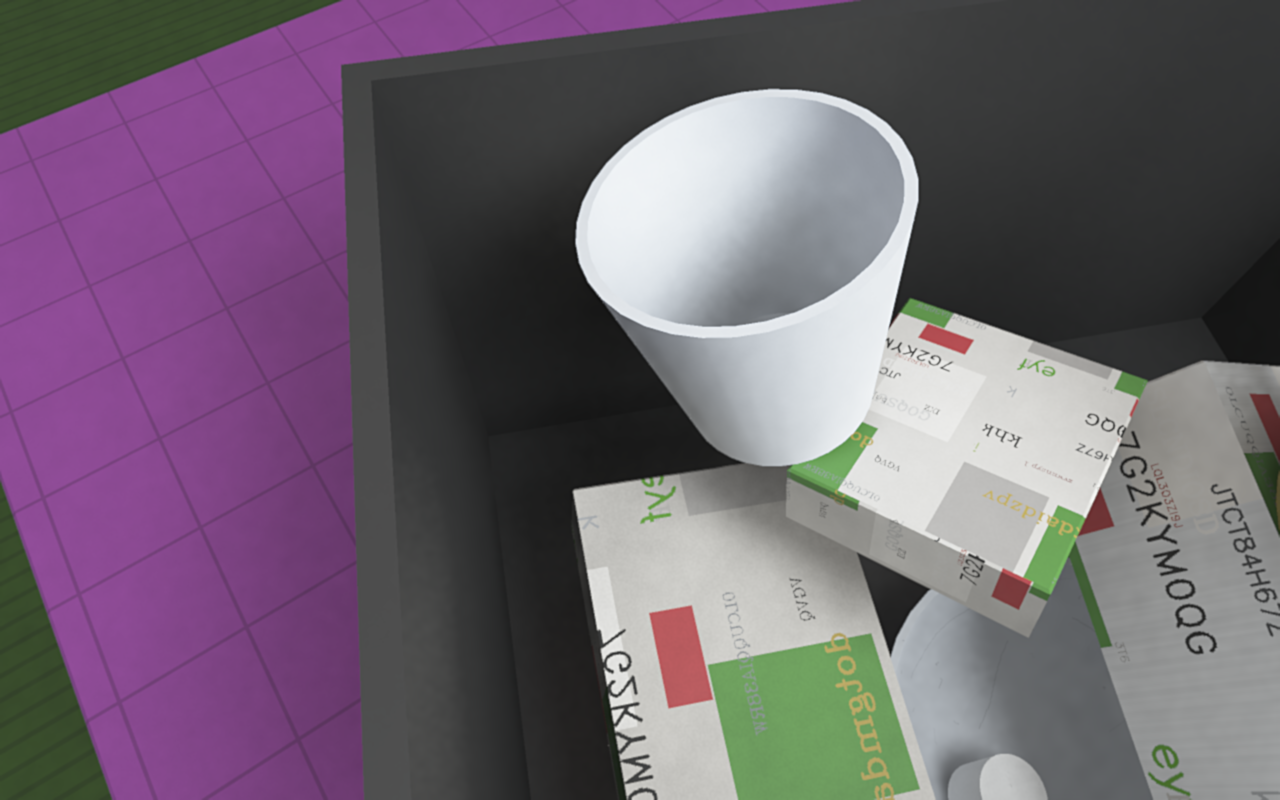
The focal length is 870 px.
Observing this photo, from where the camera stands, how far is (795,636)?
30.4 centimetres

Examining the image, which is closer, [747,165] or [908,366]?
[747,165]

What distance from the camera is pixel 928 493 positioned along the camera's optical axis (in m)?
0.25

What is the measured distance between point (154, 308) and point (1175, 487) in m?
0.48

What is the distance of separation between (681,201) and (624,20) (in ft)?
1.29

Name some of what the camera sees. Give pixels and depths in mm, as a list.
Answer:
- box (970,462): 254 mm

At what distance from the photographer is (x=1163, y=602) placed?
0.27 m

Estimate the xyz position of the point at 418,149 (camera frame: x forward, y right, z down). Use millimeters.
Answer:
(265, -68, -77)

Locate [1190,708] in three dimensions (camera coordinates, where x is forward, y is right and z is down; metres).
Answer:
(0.267, 0.170, 0.095)

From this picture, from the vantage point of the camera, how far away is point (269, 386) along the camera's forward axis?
1.467 feet

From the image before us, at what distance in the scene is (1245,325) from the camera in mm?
437

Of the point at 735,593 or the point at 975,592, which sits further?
the point at 735,593

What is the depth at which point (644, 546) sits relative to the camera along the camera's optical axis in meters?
0.31

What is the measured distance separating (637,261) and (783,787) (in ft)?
0.57

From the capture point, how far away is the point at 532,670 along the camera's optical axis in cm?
37.4

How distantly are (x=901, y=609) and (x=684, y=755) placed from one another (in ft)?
0.49

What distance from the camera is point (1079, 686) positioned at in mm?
367

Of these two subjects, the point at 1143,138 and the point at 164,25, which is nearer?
the point at 1143,138
